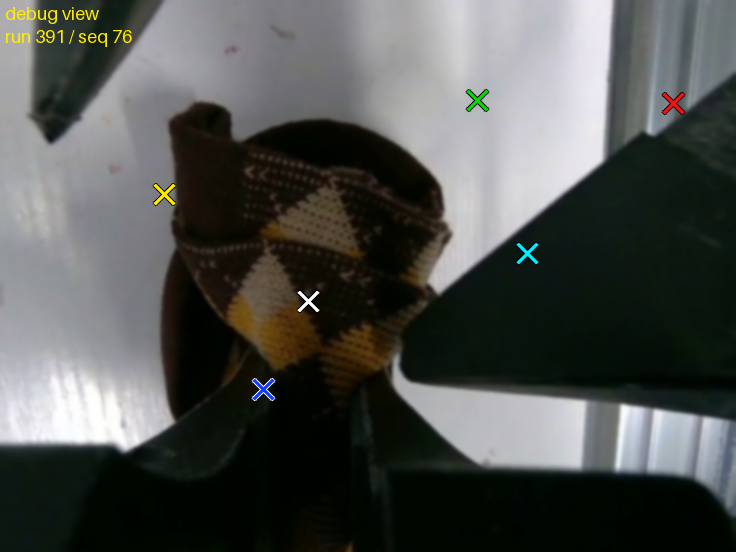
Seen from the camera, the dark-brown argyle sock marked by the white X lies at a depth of 11.0 cm.
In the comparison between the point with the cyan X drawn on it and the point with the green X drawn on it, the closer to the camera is the point with the cyan X drawn on it.
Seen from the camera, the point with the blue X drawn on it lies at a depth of 10.5 cm.
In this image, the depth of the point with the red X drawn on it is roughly 20.0 cm.
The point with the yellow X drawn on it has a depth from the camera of 14.8 cm.
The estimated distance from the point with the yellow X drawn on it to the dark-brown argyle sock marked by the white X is 6.2 cm.
